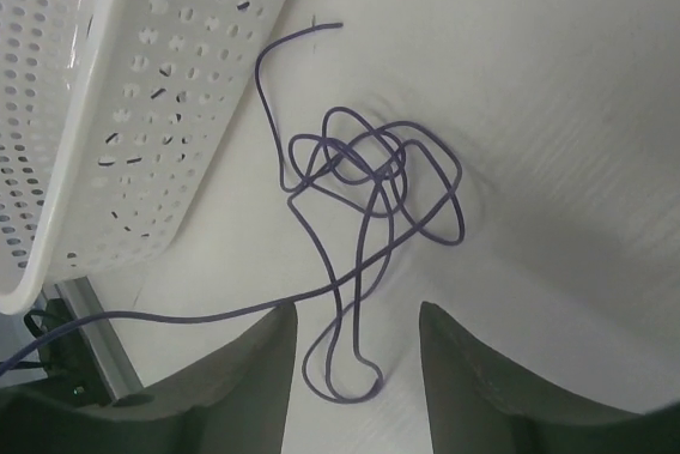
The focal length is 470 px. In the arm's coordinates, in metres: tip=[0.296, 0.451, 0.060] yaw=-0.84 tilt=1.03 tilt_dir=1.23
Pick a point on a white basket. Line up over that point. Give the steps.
White basket: at (107, 107)
Going straight down, the gripper lands at: (429, 307)
Error right in the picture ≈ -0.095 m
Error up in the picture ≈ 0.078 m
Picture right, in the arm's axes = (cos(yaw), sin(yaw)) = (cos(-0.84), sin(-0.84)) = (0.667, -0.745)
Picture up, in the arm's axes = (-sin(yaw), cos(yaw)) = (0.745, 0.667)
Move = error right × picture right + error up × picture up = -0.095 × (0.667, -0.745) + 0.078 × (0.745, 0.667) = (-0.005, 0.123) m
New position = tip + move = (0.296, 0.451) + (-0.005, 0.123) = (0.291, 0.574) m
Distance to move = √((-0.005)² + 0.123²) = 0.123 m
Lined up before moving (within 0.02 m)? 0.123 ≥ 0.02, so no
